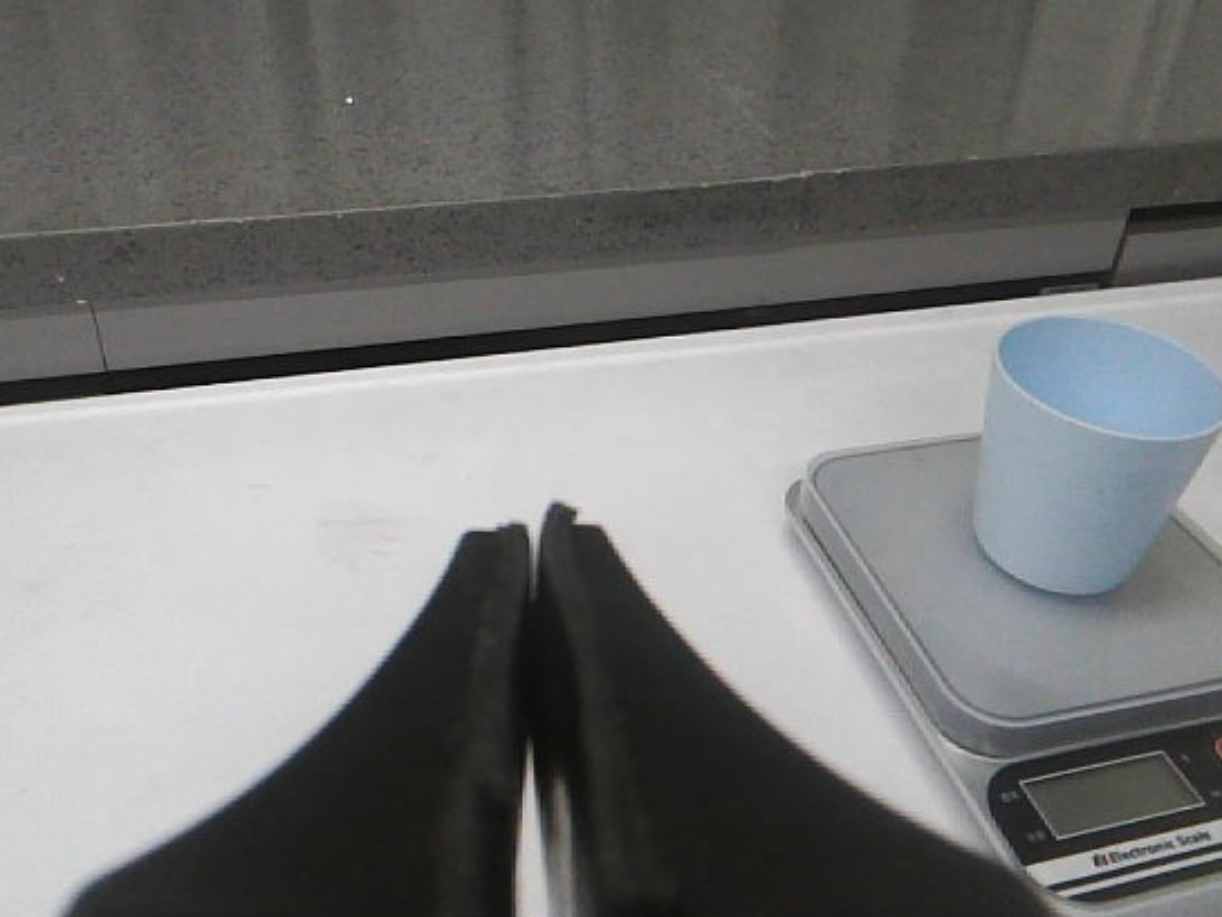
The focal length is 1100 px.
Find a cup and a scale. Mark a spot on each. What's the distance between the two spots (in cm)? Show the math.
Cup: pixel (1099, 449), depth ~ 35.9 cm
Scale: pixel (1084, 718), depth ~ 36.6 cm
Gap across the image ~ 8.9 cm
Depth gap = 36.6 - 35.9 = 0.7 cm
Distance = sqrt(gap across the image**2 + depth gap**2) = sqrt(8.9**2 + 0.7**2) = 8.9 cm
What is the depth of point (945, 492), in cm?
46.0
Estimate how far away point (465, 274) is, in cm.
58.8
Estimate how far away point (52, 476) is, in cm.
52.3
